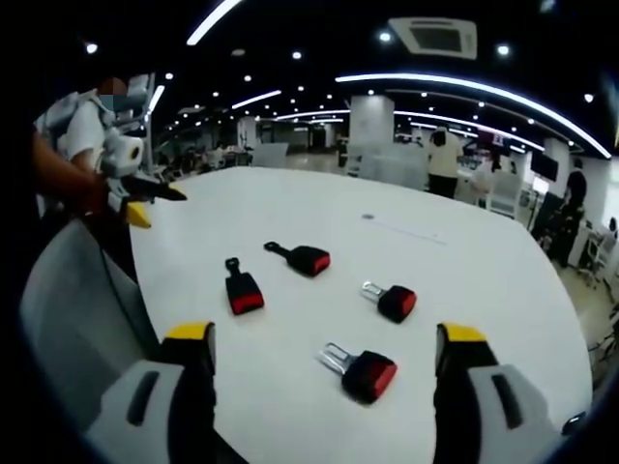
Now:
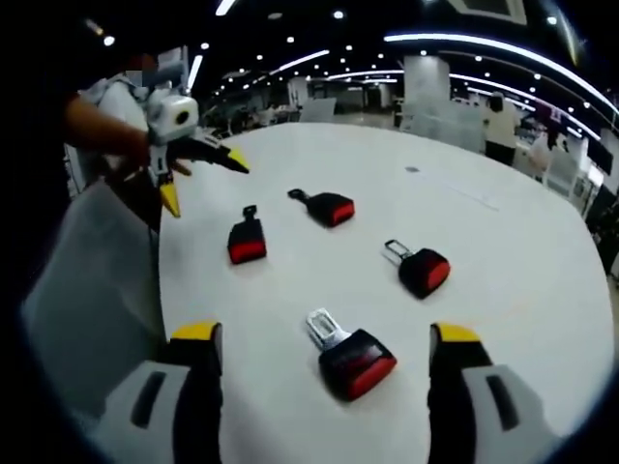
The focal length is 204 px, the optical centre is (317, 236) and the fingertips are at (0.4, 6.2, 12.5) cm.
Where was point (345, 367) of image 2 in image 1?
[364, 378]
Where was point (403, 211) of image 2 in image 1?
[368, 256]
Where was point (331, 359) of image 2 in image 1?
[353, 375]
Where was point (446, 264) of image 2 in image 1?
[413, 295]
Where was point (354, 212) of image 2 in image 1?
[330, 262]
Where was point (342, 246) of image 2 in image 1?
[326, 292]
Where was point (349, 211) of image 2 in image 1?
[326, 261]
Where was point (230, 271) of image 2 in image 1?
[234, 321]
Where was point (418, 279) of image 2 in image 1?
[394, 309]
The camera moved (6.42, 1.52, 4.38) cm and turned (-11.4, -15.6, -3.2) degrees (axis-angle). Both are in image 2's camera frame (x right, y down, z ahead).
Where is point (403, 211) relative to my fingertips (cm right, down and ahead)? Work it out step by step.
Match in image 1: (368, 256)
Lens distortion: too large to triangulate
Depth ~ 32.5 cm
Right of the camera ~ 14.7 cm
Down from the camera ~ -4.3 cm
Offset = (right, down, depth) - fingertips = (14.7, -4.3, 32.5) - (0.4, 6.2, 12.5) = (14.3, -10.5, 20.0) cm
Between the fingers? no
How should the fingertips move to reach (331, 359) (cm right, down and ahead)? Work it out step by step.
Match in image 1: (353, 375)
Lens distortion: significant, but it mostly cancels in the depth
With the camera's turn undone = (353, 375) rotated by (11.4, 15.6, 3.2) degrees = (400, 333)
Shift in x = 400 - 331 = 69 px
Pixels from centre = 400 - 317 = 83 px
Depth = (focal length * move right - pixels from centre * move ahead) / shift = (204 * 6.42 - 83 * 4.38) / 69 = (1309.68 - 363.54) / 69 = 946.14 / 69 = 13.7 cm
Right of the camera ~ 1.0 cm
Down from the camera ~ 9.5 cm
Offset = (right, down, depth) - fingertips = (1.0, 9.5, 13.7) - (0.4, 6.2, 12.5) = (0.6, 3.3, 1.2) cm
Between the fingers? no
